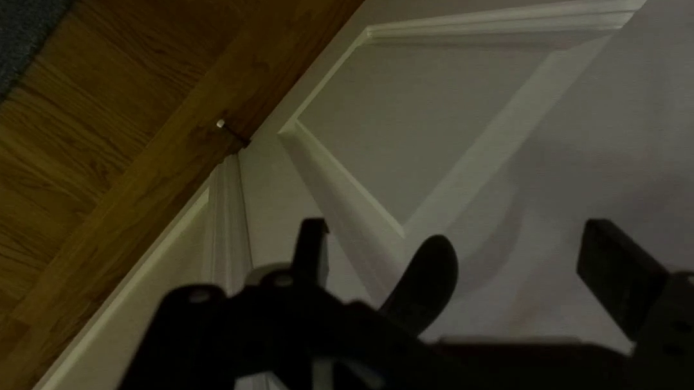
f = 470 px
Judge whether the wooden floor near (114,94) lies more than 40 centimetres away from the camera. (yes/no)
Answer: yes
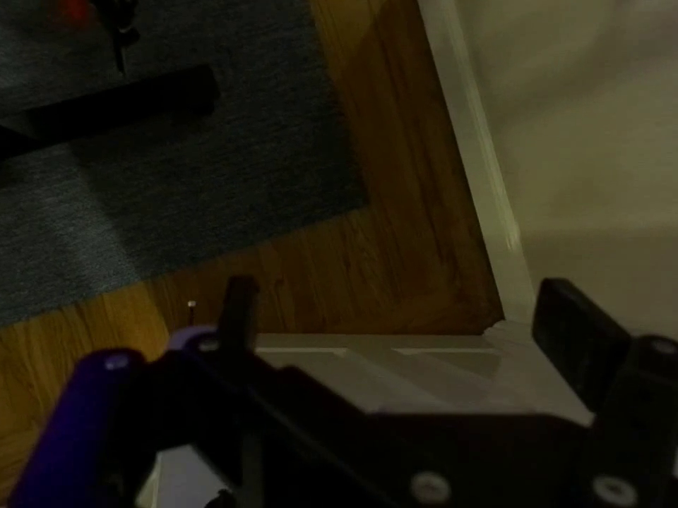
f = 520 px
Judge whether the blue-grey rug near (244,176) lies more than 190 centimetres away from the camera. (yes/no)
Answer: no
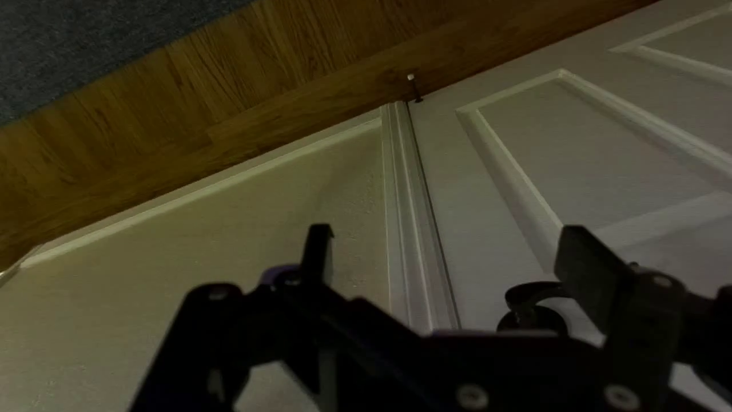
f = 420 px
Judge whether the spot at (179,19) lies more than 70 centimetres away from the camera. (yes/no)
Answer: yes
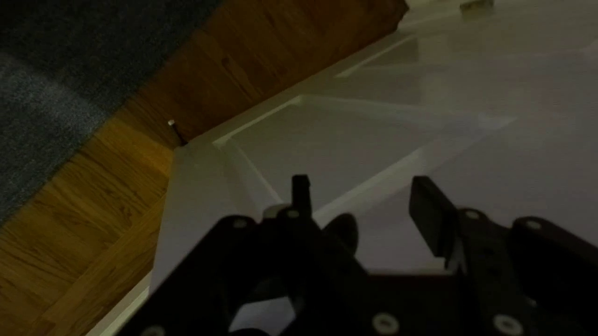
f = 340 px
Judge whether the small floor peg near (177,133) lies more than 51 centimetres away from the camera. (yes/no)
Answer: yes
